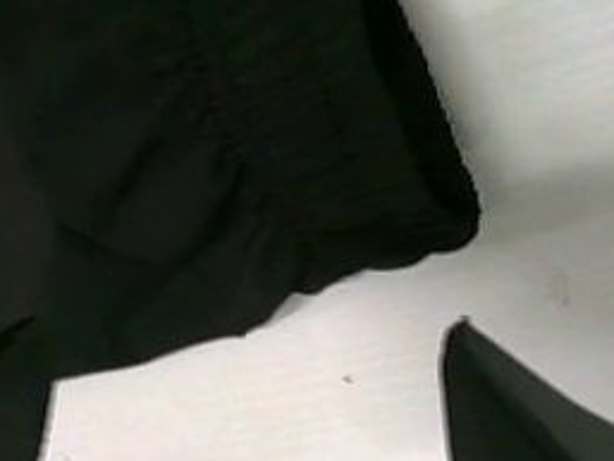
> the depth at the surface at column 464, row 37?
a: 9cm b: 18cm c: 5cm d: 33cm
b
> the depth at the surface at column 328, row 209?
a: 37cm b: 21cm
b
> the depth at the surface at column 244, row 68?
a: 20cm b: 12cm
a
